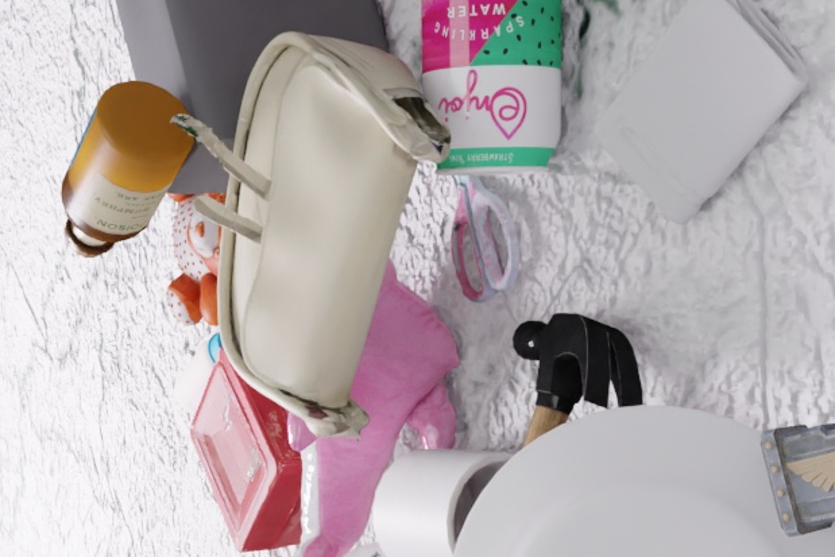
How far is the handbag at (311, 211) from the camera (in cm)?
78.3
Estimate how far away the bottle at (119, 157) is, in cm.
87.7
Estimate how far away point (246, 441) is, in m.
1.06
